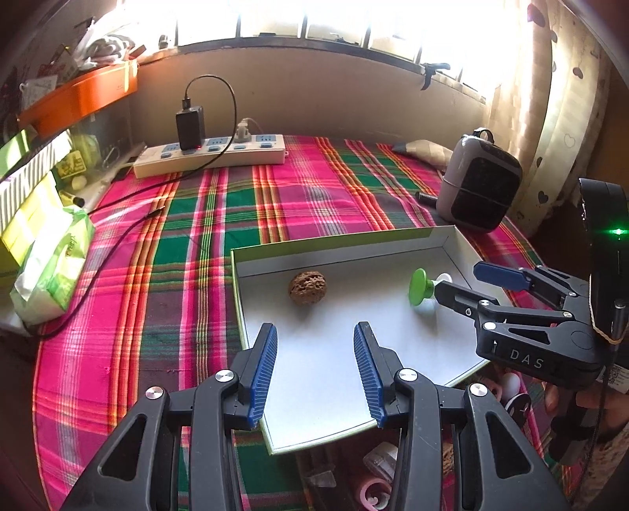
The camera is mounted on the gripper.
Query: The brown walnut at (308, 287) — how wide is it in reality? Roughly is fine.
Result: 1 in
Query: Depth reading at the grey heater at (478, 189)? Roughly is fine.
Result: 10 in
Query: Kindly provide the distance between the brown walnut at (308, 287) and the black charger at (190, 128). Roughly is fine.
Result: 12 in
